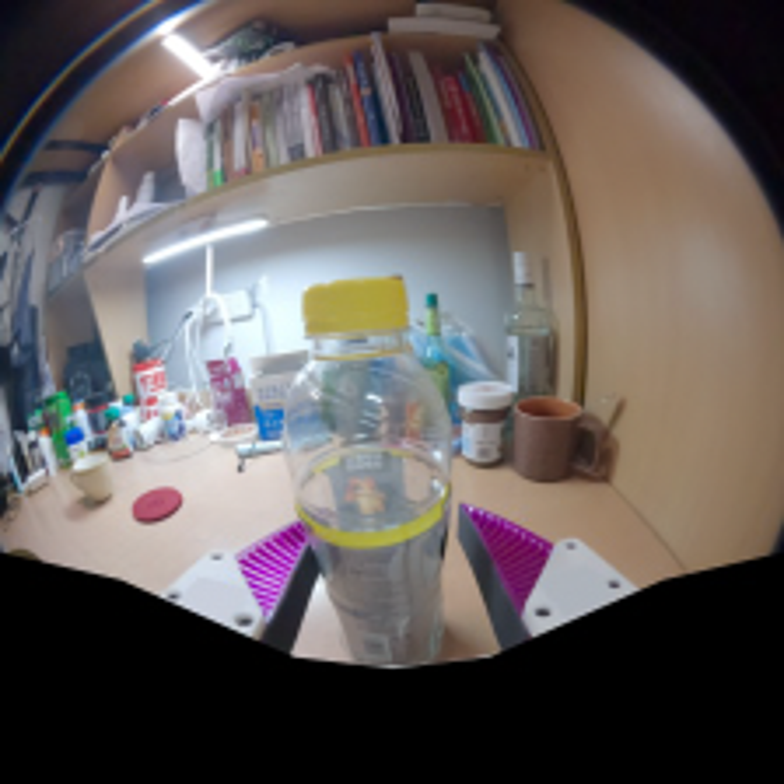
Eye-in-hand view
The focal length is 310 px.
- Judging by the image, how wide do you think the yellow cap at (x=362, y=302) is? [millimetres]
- About 17 mm.
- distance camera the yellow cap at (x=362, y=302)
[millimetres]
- About 99 mm.
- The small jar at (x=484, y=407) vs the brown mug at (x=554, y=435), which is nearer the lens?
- The brown mug.
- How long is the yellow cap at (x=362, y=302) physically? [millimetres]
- About 35 mm.
